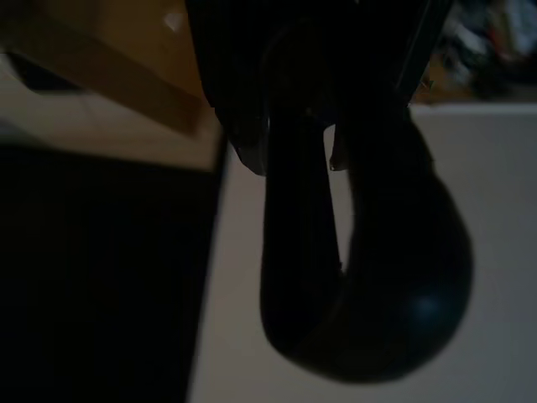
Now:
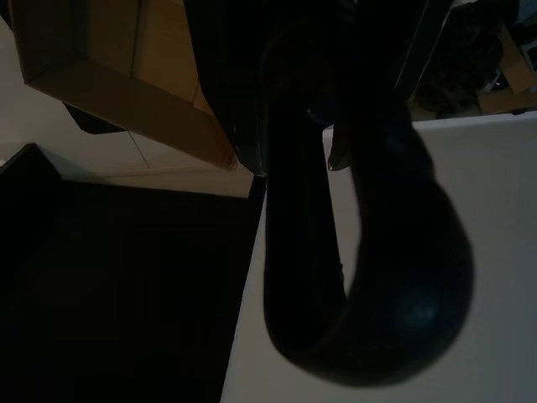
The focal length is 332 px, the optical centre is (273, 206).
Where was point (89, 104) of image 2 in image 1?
[61, 58]
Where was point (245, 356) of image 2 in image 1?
[241, 283]
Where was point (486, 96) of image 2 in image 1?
[415, 88]
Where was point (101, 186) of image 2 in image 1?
[42, 152]
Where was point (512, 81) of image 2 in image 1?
[433, 77]
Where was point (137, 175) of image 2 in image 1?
[86, 141]
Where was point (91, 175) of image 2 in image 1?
[29, 138]
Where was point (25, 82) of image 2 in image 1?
out of view
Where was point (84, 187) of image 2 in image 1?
[21, 152]
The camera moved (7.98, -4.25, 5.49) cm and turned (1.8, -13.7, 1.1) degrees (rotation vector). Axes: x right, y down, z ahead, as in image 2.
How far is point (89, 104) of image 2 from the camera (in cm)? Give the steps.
Same point in image 1: (61, 58)
Lens distortion: small
Corrected for the turn = (61, 58) rotated by (-1.8, 13.7, -1.1) degrees = (159, 89)
Shift in x = 159 - 89 = 70 px
Pixels from centre = 159 - 273 = -114 px
Depth = (focal length · move right - pixels from centre · move ahead) / shift = (332 · 7.98 - (-114) · 5.49) / 70 = (2649.36 - (-625.86)) / 70 = 3275.22 / 70 = 46.8 cm
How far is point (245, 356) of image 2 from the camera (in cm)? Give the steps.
Same point in image 1: (241, 283)
Lens distortion: small
Corrected for the turn = (241, 283) rotated by (-1.8, 13.7, -1.1) degrees = (322, 294)
Shift in x = 322 - 245 = 77 px
Pixels from centre = 322 - 273 = 49 px
Depth = (focal length · move right - pixels from centre · move ahead) / shift = (332 · 7.98 - 49 · 5.49) / 77 = (2649.36 - 269.01) / 77 = 2380.35 / 77 = 30.9 cm
